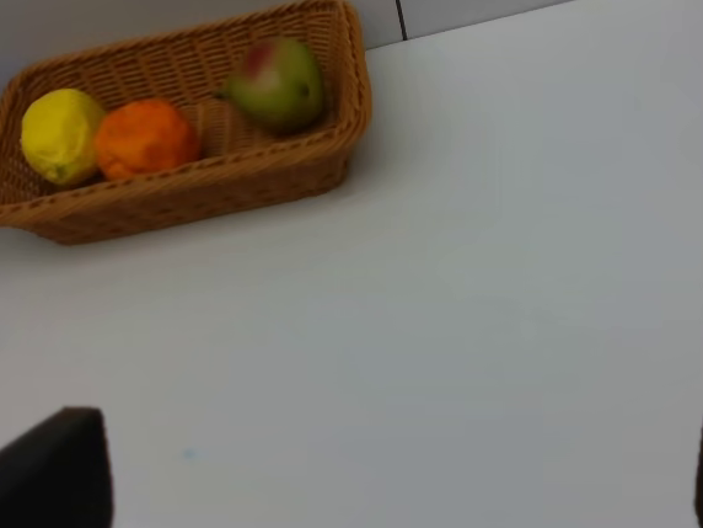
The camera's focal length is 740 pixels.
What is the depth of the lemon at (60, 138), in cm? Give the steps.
Physical size ≈ 7.4 cm
Opposite edges: (53, 182), (68, 89)
Apparent size = √((68 − 53)² + (182 − 89)²) = 94 px
Depth = focal length × physical size ÷ apparent size = 740 × 7.4 ÷ 94 = 58.3 cm
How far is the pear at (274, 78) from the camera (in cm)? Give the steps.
Physical size ≈ 7.0 cm
Opposite edges: (244, 56), (319, 113)
Apparent size = √((319 − 244)² + (113 − 56)²) = 94 px
Depth = focal length × physical size ÷ apparent size = 740 × 7.0 ÷ 94 = 55.1 cm
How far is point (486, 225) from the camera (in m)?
0.50
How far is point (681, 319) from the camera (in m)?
0.42
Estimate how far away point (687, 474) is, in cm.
36.8
